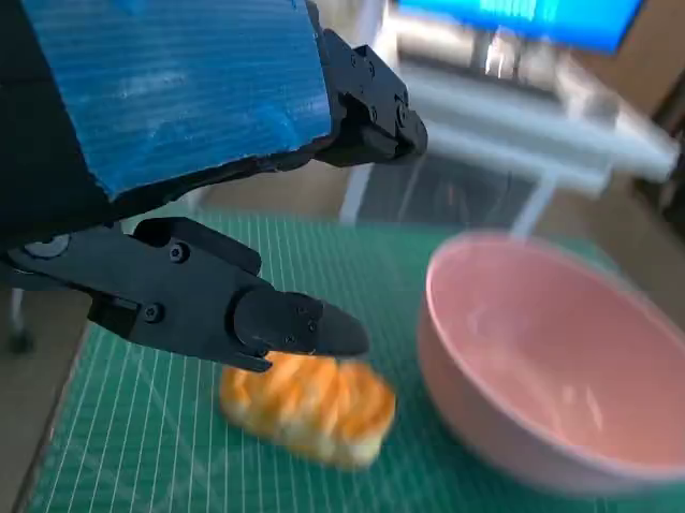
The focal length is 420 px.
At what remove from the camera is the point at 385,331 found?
36.1cm

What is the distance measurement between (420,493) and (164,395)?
0.567 ft

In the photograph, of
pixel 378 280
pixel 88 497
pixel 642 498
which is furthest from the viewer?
pixel 378 280

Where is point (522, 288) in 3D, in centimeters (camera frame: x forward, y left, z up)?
(34.3, -14.7, -2.6)

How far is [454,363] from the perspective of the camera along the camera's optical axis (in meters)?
0.231

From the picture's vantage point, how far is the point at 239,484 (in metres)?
0.236

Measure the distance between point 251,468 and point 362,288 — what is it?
0.191 m

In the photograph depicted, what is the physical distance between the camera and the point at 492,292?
1.128ft

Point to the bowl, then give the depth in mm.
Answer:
(558, 375), 329 mm

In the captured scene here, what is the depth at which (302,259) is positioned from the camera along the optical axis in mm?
404

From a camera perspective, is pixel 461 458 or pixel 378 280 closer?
pixel 461 458

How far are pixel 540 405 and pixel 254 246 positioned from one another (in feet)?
0.911

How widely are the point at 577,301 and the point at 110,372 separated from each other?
0.343 m

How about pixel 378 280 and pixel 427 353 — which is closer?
pixel 427 353

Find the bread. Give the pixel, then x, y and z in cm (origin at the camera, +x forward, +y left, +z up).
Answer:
(309, 407), at (24.0, 1.9, -8.6)

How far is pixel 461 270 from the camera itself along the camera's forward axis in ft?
1.067

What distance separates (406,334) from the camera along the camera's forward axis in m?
0.363

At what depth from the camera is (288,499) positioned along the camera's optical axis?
0.779 ft

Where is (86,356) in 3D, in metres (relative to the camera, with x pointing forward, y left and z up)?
(0.273, 0.168, -0.066)
